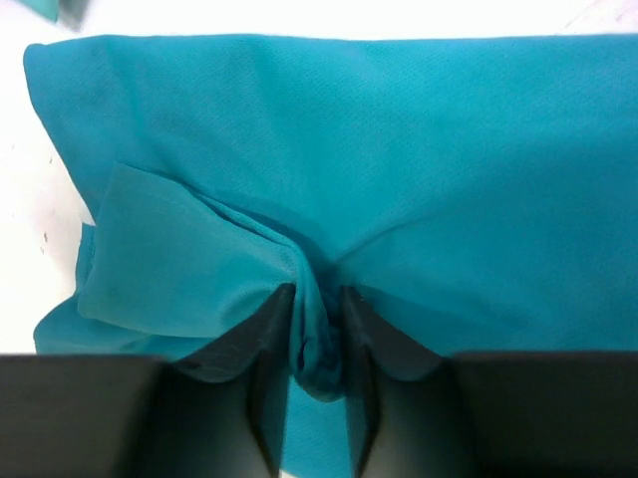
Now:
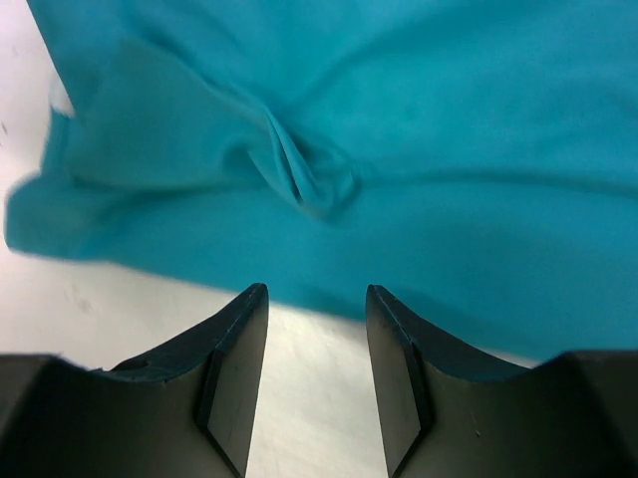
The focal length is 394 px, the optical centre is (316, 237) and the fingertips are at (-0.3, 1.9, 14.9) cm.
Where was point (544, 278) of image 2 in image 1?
out of view
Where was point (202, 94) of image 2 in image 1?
[214, 230]
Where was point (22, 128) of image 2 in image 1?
[61, 239]
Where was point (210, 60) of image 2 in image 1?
[225, 194]
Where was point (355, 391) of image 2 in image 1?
out of view
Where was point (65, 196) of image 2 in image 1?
[86, 332]
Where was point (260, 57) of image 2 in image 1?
[286, 198]
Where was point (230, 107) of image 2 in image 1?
[249, 250]
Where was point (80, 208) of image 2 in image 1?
[101, 344]
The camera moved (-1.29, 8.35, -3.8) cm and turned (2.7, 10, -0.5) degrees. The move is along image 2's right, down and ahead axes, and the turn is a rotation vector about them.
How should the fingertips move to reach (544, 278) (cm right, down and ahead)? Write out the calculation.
Same point in image 1: out of view, so can't triangulate
Depth by eye: about 16.8 cm
Right of the camera = (x - centre x) * depth / focal length = (544 - 316) * 16.8 / 394 = 9.7 cm
Down from the camera = (y - centre y) * depth / focal length = (278 - 237) * 16.8 / 394 = 1.7 cm
From the fingertips = (right, down, depth) - fingertips = (9.7, 1.7, 16.8) - (-0.3, 1.9, 14.9) = (10.0, -0.2, 1.9) cm
Is that point where the fingertips would close? no
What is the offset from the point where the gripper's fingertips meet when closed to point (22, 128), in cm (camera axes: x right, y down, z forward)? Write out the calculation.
Same point in image 1: (61, 239)
Lens distortion: small
With the camera's turn undone = (61, 239) rotated by (-2.7, -10, 0.5) degrees = (-51, 256)
Parallax in y = 256 - 128 = 128 px
Pixels from centre = 256 - 237 = 19 px
Depth = (focal length * move down - pixels from centre * move ahead) / parallax = (394 * 8.35 - 19 * (-3.8)) / 128 = (3289.9 - (-72.2)) / 128 = 3362.1 / 128 = 26.3 cm
Right of the camera: about -20.0 cm
Down from the camera: about -7.4 cm
From the fingertips = (right, down, depth) - fingertips = (-20.0, -7.4, 26.3) - (-0.3, 1.9, 14.9) = (-19.7, -9.3, 11.4) cm
Is that point where the fingertips would close? no
